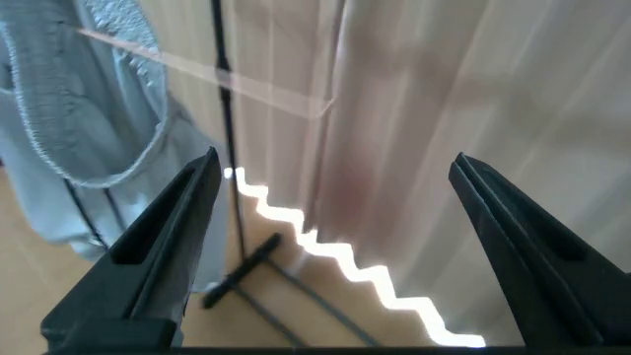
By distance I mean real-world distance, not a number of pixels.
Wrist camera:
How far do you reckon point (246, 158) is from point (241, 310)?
~51.9 cm

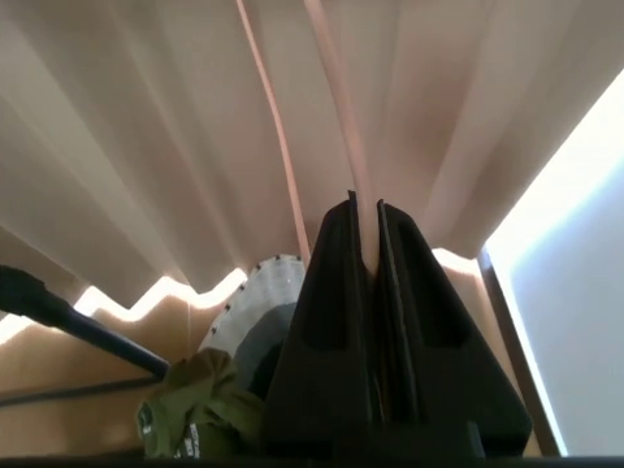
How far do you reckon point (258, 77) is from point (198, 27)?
~9.5 cm

